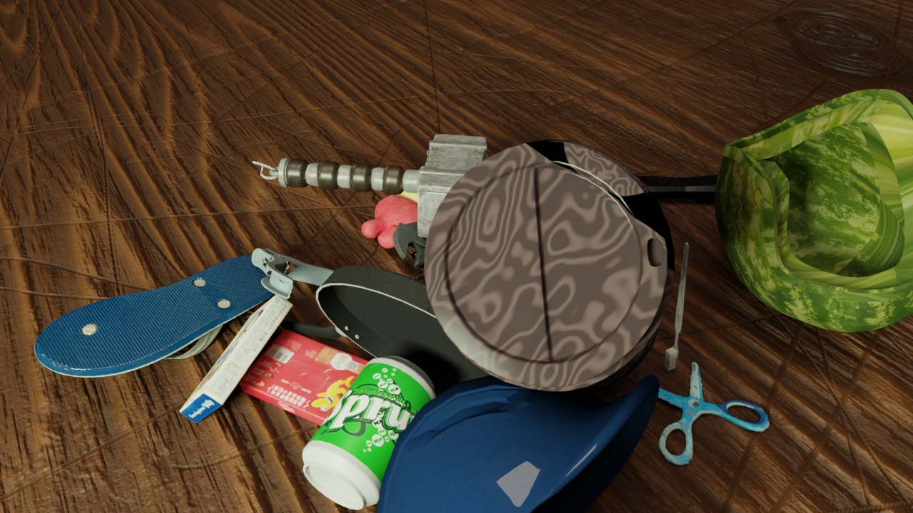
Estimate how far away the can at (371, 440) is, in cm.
66.1
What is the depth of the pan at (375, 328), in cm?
70.1
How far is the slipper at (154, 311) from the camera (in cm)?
80.7
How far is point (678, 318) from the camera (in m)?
0.687
